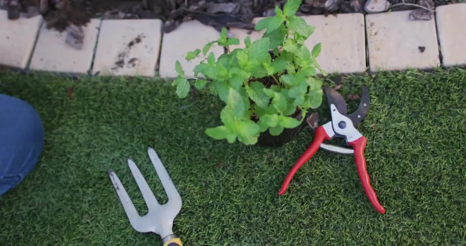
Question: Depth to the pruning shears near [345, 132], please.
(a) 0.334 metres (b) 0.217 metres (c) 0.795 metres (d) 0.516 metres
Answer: (c) 0.795 metres

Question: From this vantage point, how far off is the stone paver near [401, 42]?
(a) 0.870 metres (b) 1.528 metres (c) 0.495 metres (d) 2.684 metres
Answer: (a) 0.870 metres

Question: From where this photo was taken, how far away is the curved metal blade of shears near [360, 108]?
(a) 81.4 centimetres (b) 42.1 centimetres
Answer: (a) 81.4 centimetres

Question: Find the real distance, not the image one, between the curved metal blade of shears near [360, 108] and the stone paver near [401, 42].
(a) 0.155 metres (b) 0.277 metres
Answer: (a) 0.155 metres

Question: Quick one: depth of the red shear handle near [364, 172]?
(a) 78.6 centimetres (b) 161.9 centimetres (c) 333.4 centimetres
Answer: (a) 78.6 centimetres

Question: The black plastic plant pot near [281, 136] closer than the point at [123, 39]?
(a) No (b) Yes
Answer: (b) Yes

